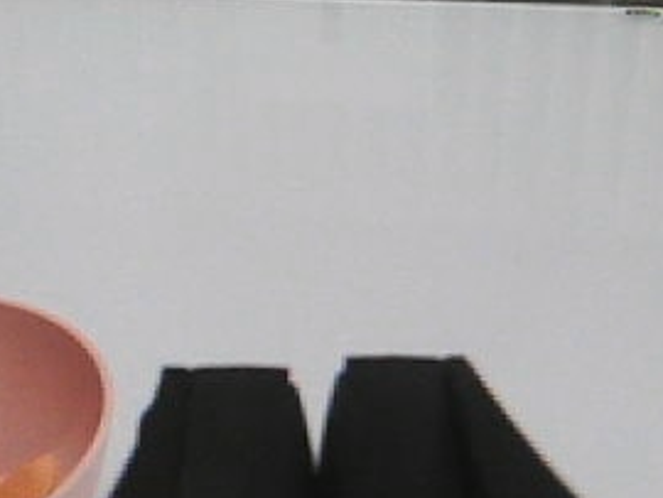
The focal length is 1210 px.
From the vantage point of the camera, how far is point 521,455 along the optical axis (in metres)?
0.10

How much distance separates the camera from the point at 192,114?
689 millimetres

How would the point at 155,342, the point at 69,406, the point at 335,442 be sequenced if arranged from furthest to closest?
the point at 155,342 > the point at 69,406 > the point at 335,442

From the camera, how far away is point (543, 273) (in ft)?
1.77

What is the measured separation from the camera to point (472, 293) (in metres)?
0.52

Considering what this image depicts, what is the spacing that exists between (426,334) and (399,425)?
38.6cm

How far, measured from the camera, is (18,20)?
82.6 cm

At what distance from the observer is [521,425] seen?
0.44 m

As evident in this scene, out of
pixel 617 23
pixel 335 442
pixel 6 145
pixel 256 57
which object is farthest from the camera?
pixel 617 23

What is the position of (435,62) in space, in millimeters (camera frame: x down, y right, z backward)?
(-120, 67, -774)

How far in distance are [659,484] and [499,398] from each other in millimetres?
64

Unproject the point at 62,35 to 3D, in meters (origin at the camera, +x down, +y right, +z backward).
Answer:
(-0.144, -0.182, -0.803)

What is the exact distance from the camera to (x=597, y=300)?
20.61 inches

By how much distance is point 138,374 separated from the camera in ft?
1.51

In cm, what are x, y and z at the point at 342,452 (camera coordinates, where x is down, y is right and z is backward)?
(1.7, 0.1, -10.5)

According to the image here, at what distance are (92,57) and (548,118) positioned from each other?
0.29 meters

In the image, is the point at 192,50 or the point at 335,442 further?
the point at 192,50

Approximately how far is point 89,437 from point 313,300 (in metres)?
0.17

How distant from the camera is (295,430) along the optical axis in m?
0.11

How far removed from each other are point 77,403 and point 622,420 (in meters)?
0.20

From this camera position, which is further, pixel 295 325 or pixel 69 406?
pixel 295 325

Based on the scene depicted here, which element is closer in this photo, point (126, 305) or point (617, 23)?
point (126, 305)
